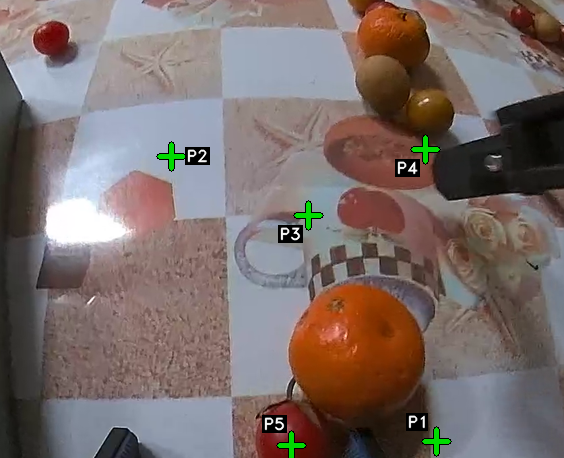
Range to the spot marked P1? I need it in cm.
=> 11.5
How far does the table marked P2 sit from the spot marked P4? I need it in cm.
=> 10.8
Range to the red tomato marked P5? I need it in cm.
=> 9.6
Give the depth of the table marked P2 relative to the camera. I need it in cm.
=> 15.9
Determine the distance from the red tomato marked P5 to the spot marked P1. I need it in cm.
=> 5.4
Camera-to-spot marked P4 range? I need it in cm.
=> 17.4
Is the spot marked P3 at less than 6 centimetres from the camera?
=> Nope
